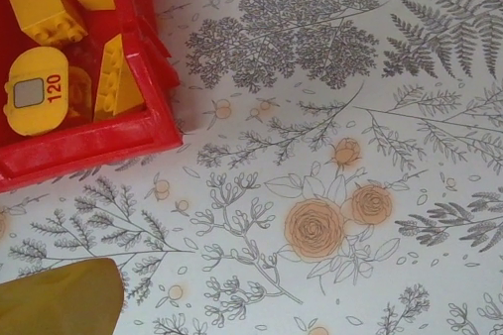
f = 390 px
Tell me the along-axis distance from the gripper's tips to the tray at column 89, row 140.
14.0cm
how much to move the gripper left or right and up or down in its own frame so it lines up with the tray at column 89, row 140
left 13.3cm / down 3.3cm
